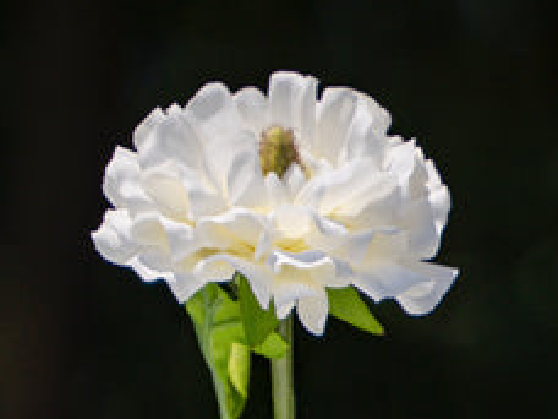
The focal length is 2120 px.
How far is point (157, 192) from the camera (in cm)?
47.7
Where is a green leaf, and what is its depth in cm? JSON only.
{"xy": [223, 346], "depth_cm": 49.5}
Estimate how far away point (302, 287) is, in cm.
46.5
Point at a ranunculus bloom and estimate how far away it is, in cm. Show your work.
Pixel: (280, 199)
Endpoints: (106, 180), (446, 219)
Apparent size = √((446 − 106)² + (219 − 180)²) = 342 px
Physical size ≈ 7.7 cm
Distance = focal length × physical size / apparent size = 2120 × 7.7 / 342 = 47.7 cm
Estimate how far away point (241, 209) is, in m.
0.464
